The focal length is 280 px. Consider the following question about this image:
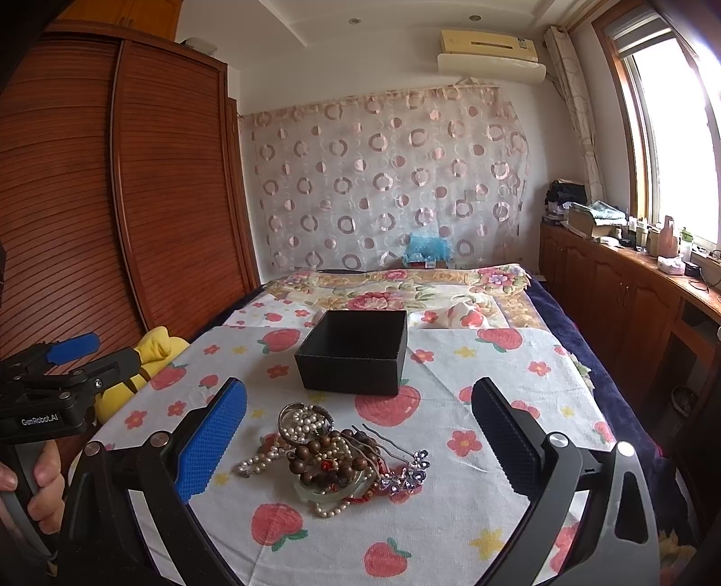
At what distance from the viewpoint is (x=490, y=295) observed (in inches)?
47.48

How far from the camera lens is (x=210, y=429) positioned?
0.077 metres

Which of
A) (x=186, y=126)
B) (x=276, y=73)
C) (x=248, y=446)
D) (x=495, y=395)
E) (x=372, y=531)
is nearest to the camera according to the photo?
(x=495, y=395)

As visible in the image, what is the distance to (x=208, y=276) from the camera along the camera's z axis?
1.159m

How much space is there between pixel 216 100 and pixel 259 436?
5.128 feet

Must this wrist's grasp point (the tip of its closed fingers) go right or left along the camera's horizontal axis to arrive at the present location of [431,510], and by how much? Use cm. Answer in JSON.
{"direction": "right", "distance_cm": 6.1}

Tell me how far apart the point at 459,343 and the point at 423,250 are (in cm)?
179.9

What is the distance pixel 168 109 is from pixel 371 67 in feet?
5.446

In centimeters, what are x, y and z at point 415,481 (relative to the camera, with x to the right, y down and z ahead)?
(5.0, 15.8, 20.8)

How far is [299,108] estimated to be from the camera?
184.5 centimetres

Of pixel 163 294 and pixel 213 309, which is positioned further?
pixel 213 309

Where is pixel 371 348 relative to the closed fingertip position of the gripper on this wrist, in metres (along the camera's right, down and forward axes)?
(0.018, 0.032, 0.297)

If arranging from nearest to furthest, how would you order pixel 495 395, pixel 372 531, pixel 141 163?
pixel 495 395
pixel 372 531
pixel 141 163

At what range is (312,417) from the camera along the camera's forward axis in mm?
290

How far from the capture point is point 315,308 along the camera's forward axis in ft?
4.158

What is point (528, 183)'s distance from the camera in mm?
1748

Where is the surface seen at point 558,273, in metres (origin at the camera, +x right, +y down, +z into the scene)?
(1.454, -0.222, 1.640)

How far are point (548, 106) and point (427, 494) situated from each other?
2.614m

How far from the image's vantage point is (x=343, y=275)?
1.614m

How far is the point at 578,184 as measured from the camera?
145.3 centimetres

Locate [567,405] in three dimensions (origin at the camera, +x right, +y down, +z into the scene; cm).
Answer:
(25.2, 12.4, 24.9)

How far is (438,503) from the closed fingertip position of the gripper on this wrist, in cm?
16.4

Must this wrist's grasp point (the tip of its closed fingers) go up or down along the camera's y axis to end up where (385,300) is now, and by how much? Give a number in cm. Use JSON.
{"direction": "up", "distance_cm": 5.0}

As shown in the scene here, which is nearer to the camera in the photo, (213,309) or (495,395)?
(495,395)

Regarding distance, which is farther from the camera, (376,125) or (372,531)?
(376,125)

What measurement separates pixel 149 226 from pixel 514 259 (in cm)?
238.9

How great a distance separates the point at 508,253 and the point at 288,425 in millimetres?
2198
